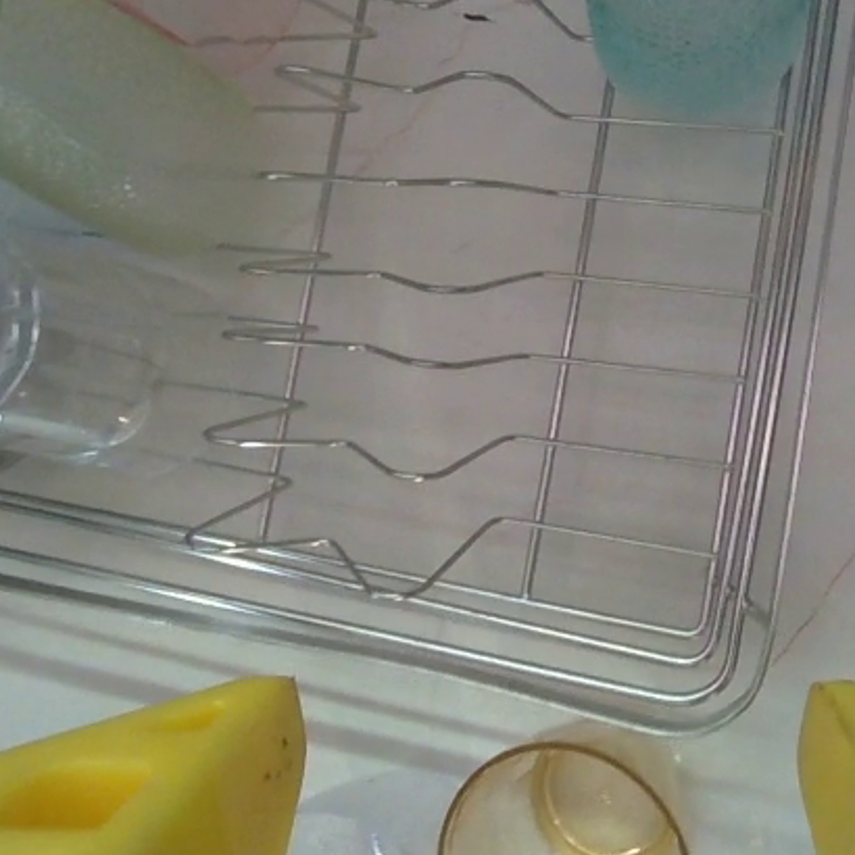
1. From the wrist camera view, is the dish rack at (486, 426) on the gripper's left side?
Yes
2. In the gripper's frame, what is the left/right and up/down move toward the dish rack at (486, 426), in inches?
1.0 inches to the left / 2.9 inches down
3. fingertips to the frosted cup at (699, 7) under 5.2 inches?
No
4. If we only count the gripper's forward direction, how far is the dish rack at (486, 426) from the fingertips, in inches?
Roughly 8.8 inches
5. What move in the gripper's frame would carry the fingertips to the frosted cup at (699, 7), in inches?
1.7 inches to the right / 2.9 inches up / 7.8 inches forward
